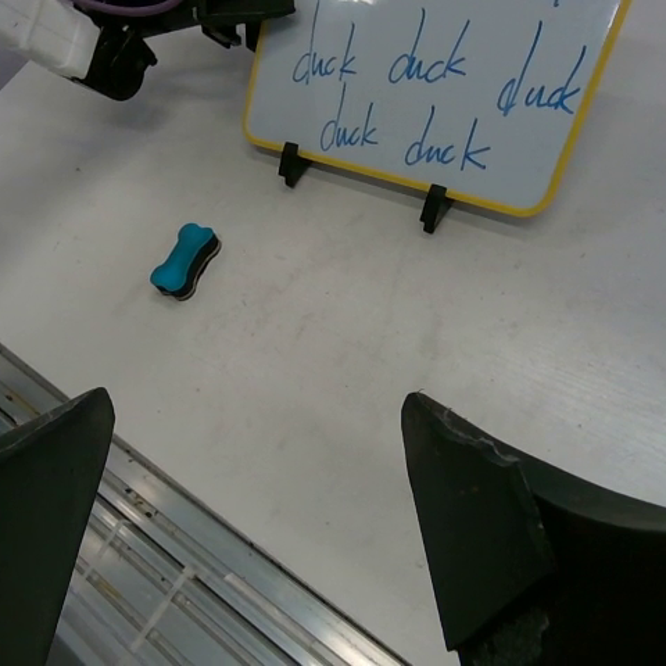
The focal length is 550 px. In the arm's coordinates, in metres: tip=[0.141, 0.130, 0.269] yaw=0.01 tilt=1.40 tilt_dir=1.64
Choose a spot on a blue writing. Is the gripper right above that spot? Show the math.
Blue writing: pixel (407, 68)
Going straight down, the gripper lands at: (380, 541)
Offset right in the image ≈ 0.063 m
Offset up in the image ≈ 0.351 m
Image right, in the arm's axes = (cos(yaw), sin(yaw)) = (cos(0.01), sin(0.01)) = (1.000, 0.010)
Image up, in the arm's axes = (-sin(yaw), cos(yaw)) = (-0.010, 1.000)
Move = offset right × image right + offset up × image up = 0.063 × (1.000, 0.010) + 0.351 × (-0.010, 1.000) = (0.059, 0.352) m
Target = tip + move = (0.141, 0.130) + (0.059, 0.352) = (0.200, 0.482) m
Distance to move = √(0.059² + 0.352²) = 0.357 m
Lined up (within 0.02 m)? 0.357 ≥ 0.02, so no
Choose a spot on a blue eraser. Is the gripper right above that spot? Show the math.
Blue eraser: pixel (175, 278)
Going straight down, the gripper lands at: (380, 541)
Offset right in the image ≈ -0.162 m
Offset up in the image ≈ 0.228 m
Image right, in the arm's axes = (cos(yaw), sin(yaw)) = (cos(0.01), sin(0.01)) = (1.000, 0.010)
Image up, in the arm's axes = (-sin(yaw), cos(yaw)) = (-0.010, 1.000)
Move = offset right × image right + offset up × image up = -0.162 × (1.000, 0.010) + 0.228 × (-0.010, 1.000) = (-0.164, 0.226) m
Target = tip + move = (0.141, 0.130) + (-0.164, 0.226) = (-0.023, 0.356) m
Distance to move = √((-0.164)² + 0.226²) = 0.279 m
Lined up (within 0.02 m)? 0.279 ≥ 0.02, so no
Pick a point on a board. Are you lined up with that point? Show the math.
Board: pixel (462, 96)
Going straight down, the gripper lands at: (380, 541)
Offset right in the image ≈ 0.100 m
Offset up in the image ≈ 0.314 m
Image right, in the arm's axes = (cos(yaw), sin(yaw)) = (cos(0.01), sin(0.01)) = (1.000, 0.010)
Image up, in the arm's axes = (-sin(yaw), cos(yaw)) = (-0.010, 1.000)
Move = offset right × image right + offset up × image up = 0.100 × (1.000, 0.010) + 0.314 × (-0.010, 1.000) = (0.097, 0.315) m
Target = tip + move = (0.141, 0.130) + (0.097, 0.315) = (0.238, 0.445) m
Distance to move = √(0.097² + 0.315²) = 0.330 m
Lined up (within 0.02 m)? 0.330 ≥ 0.02, so no
